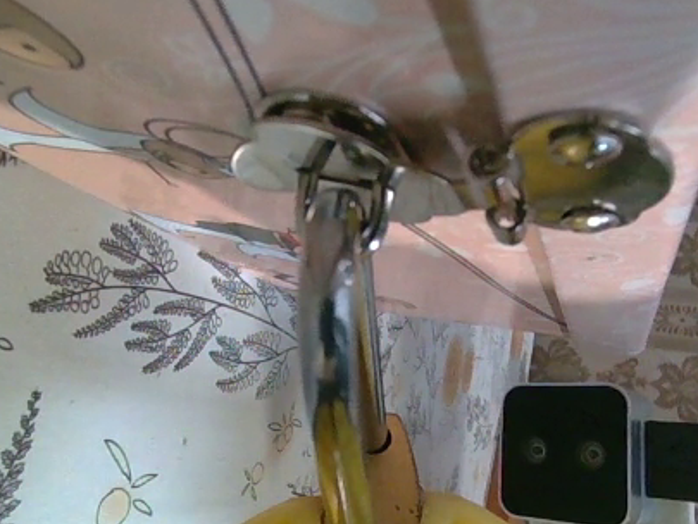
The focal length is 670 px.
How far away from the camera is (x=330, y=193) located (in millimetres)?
69

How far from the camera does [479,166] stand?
2.72 inches

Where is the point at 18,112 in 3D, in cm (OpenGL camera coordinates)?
(-3.7, 1.7, -7.7)

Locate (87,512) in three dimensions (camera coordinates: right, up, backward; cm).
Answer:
(-4.4, -4.3, -11.3)

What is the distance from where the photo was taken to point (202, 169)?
0.282ft

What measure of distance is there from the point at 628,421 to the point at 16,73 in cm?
18.4

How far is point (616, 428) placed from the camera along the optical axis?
0.20 metres

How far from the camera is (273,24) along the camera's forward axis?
5.3cm

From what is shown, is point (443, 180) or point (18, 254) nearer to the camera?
point (443, 180)

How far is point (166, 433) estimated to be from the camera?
0.13 meters

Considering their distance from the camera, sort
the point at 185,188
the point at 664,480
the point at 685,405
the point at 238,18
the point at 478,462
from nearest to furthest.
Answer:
the point at 238,18
the point at 185,188
the point at 664,480
the point at 478,462
the point at 685,405

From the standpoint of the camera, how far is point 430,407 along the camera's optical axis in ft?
1.05

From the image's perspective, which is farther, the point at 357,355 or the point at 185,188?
the point at 185,188

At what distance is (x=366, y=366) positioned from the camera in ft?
0.24

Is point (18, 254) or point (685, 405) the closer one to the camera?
point (18, 254)

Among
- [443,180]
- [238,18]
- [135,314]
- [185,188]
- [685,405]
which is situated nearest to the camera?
[238,18]

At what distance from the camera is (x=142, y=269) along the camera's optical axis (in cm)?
12.1

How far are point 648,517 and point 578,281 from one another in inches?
5.02

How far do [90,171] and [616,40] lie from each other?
0.239ft

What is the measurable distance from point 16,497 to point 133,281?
0.128 ft

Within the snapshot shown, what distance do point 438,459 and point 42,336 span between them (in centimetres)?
28.0

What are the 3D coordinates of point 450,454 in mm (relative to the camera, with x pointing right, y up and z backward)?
(58, -109, -375)
